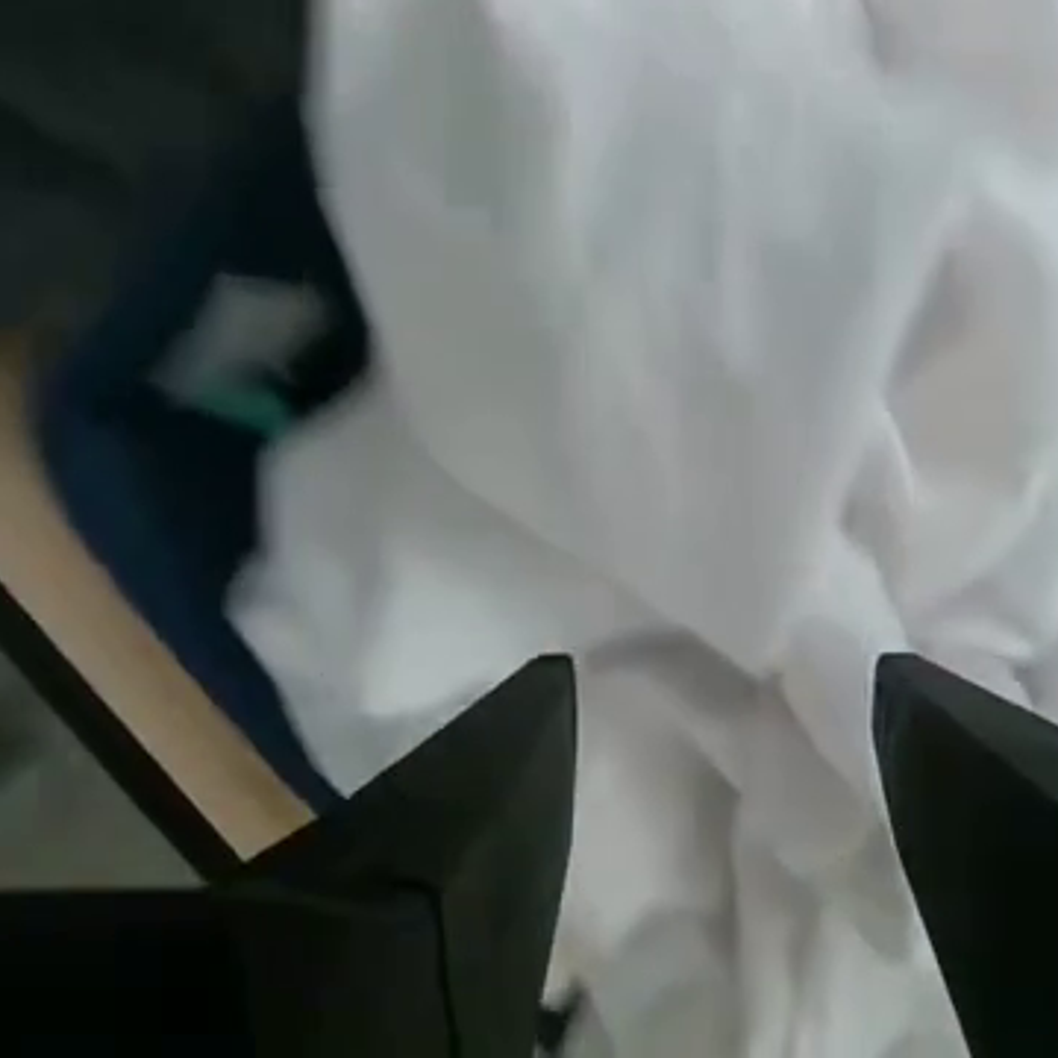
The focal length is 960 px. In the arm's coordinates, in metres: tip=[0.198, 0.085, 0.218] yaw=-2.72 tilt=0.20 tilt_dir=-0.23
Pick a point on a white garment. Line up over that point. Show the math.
White garment: at (974, 177)
Where the gripper would land: (761, 571)
Error right in the picture ≈ 0.032 m
Error up in the picture ≈ 0.064 m
Picture right, in the arm's axes = (cos(yaw), sin(yaw)) = (cos(-2.72), sin(-2.72)) = (-0.912, -0.409)
Picture up, in the arm's axes = (-sin(yaw), cos(yaw)) = (0.409, -0.912)
Move = error right × picture right + error up × picture up = 0.032 × (-0.912, -0.409) + 0.064 × (0.409, -0.912) = (-0.003, -0.071) m
New position = tip + move = (0.198, 0.085) + (-0.003, -0.071) = (0.195, 0.014) m
Distance to move = √((-0.003)² + (-0.071)²) = 0.071 m
Lined up before the move (within 0.02 m)? 0.071 ≥ 0.02, so no
